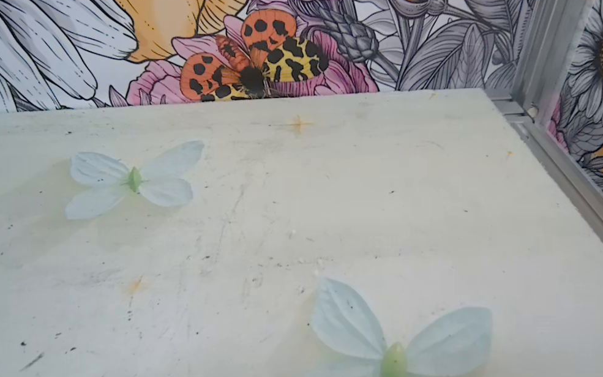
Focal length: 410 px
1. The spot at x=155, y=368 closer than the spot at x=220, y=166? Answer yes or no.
yes
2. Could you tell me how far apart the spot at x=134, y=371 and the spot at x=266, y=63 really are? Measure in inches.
about 12 inches
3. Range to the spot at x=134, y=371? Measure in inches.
about 9 inches
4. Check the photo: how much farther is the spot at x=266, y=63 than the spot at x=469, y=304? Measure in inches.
about 8 inches
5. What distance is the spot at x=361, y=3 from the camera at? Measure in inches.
about 16 inches
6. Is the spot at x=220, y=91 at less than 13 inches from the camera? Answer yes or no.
no
